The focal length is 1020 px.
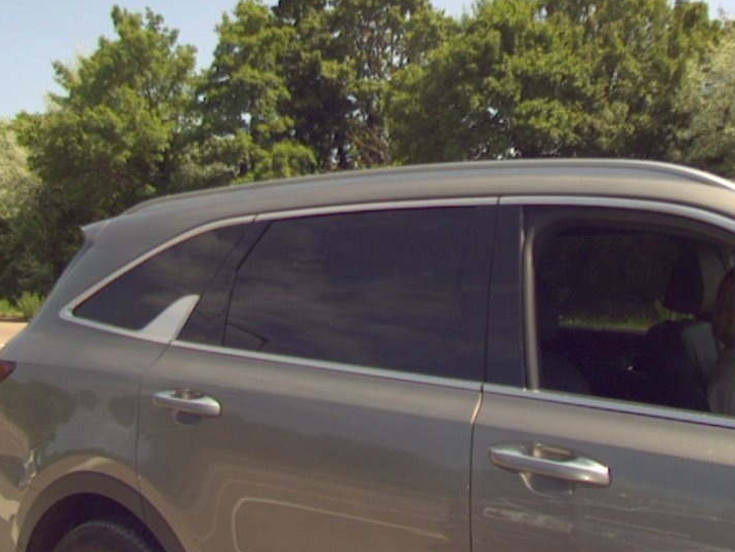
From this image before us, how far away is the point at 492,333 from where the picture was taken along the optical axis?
3914 millimetres

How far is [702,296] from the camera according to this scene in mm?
3033

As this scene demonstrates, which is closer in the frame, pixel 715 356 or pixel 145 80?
pixel 715 356

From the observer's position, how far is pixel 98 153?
1092 inches

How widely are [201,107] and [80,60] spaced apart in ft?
11.9

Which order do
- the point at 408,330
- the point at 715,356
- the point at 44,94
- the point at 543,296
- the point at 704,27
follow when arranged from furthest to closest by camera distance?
the point at 44,94, the point at 704,27, the point at 408,330, the point at 715,356, the point at 543,296

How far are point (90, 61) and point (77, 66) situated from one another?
49 centimetres

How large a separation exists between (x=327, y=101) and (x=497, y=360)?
86.0 feet

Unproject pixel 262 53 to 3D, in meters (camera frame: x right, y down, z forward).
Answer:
(-2.97, -6.12, 28.68)

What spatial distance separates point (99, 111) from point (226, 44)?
406 cm

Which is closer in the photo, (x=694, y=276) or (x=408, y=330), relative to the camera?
(x=694, y=276)

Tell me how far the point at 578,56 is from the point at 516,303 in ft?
73.1

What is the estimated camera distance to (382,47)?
30.8m

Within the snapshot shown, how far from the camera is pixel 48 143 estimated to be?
96.9 feet

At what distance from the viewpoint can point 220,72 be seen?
2914 cm

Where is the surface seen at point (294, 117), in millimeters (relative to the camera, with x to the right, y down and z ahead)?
(-2128, -4524, 29749)

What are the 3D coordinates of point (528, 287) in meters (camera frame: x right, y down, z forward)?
(0.37, 0.03, 2.34)

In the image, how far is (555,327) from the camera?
2.33 meters

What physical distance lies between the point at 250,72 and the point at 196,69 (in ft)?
10.8

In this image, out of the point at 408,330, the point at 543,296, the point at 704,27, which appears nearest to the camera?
the point at 543,296

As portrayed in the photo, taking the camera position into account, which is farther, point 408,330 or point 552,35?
point 552,35

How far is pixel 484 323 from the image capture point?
12.7 feet

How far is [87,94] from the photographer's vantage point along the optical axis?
29.1 metres
